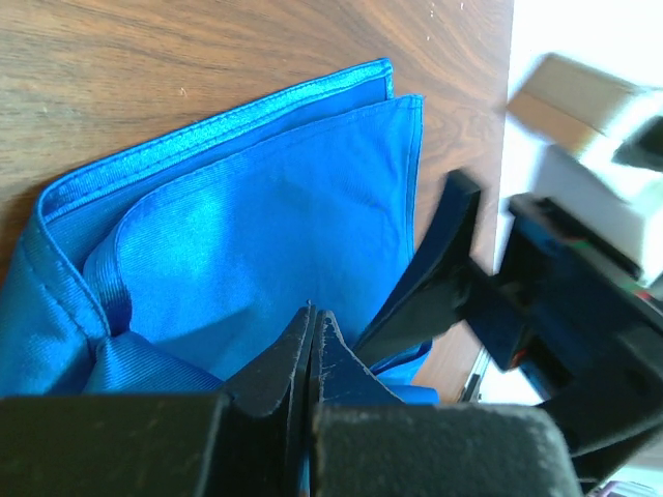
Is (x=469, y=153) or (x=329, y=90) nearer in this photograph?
(x=329, y=90)

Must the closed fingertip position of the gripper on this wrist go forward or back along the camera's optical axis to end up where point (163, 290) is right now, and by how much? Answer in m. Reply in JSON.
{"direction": "back", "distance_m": 0.030}

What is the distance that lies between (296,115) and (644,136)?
0.12 m

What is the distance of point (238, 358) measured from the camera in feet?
0.49

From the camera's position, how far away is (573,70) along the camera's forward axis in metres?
0.12

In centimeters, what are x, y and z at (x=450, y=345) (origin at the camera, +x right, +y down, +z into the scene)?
(13.4, 11.2, 48.3)

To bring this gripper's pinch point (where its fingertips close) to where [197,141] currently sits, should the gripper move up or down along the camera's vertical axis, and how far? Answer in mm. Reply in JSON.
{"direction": "up", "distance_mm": 58}

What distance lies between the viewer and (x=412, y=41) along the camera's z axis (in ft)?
0.89

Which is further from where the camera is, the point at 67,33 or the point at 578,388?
the point at 578,388

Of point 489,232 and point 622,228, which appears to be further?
point 489,232

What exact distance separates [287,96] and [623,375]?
14.9cm

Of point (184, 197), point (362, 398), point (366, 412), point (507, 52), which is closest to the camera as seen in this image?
point (366, 412)

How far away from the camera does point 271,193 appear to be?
0.516 ft

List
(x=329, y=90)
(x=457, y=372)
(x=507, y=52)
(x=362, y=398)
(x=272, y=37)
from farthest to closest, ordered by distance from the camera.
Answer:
(x=507, y=52) > (x=457, y=372) > (x=329, y=90) > (x=272, y=37) > (x=362, y=398)

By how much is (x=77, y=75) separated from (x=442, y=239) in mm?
152

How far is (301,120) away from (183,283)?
86 mm

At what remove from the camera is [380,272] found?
0.834ft

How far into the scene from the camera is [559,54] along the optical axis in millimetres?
122

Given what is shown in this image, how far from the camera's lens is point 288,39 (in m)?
0.16

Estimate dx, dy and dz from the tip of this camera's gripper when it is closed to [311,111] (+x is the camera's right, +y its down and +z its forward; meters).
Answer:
(-0.004, -0.085, 0.026)

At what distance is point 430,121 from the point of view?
0.32 metres

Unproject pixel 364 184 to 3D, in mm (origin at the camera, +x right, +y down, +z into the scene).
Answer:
(14, -37, 223)

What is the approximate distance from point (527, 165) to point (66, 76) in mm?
755

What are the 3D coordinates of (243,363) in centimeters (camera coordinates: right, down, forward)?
(-3.6, 4.3, 15.3)

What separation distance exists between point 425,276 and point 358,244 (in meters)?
0.05

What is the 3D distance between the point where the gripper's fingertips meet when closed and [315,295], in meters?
0.05

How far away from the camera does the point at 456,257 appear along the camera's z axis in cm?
19.6
